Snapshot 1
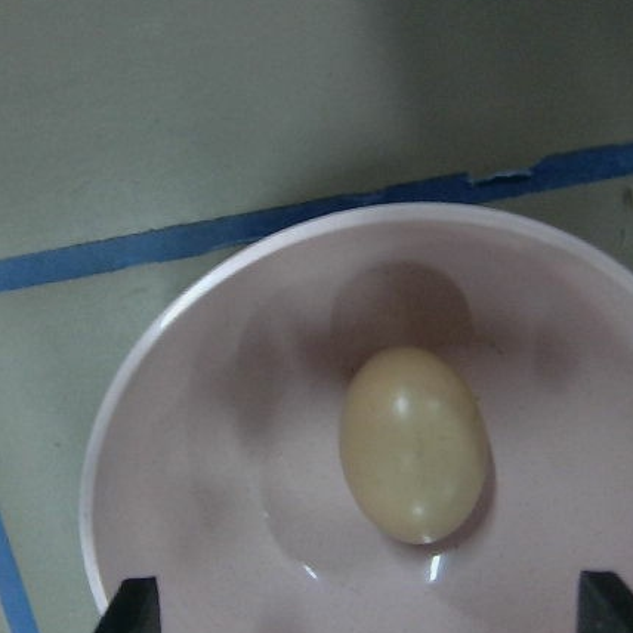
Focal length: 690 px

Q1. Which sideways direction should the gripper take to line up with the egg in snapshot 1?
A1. right

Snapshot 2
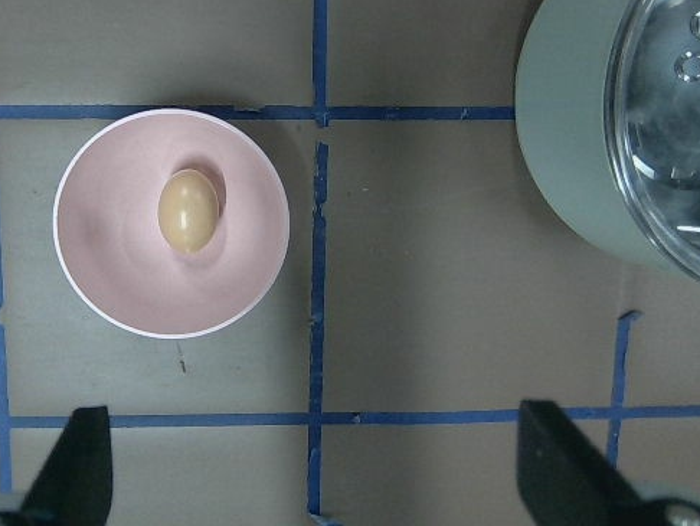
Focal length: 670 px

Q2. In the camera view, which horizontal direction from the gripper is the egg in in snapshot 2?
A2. left

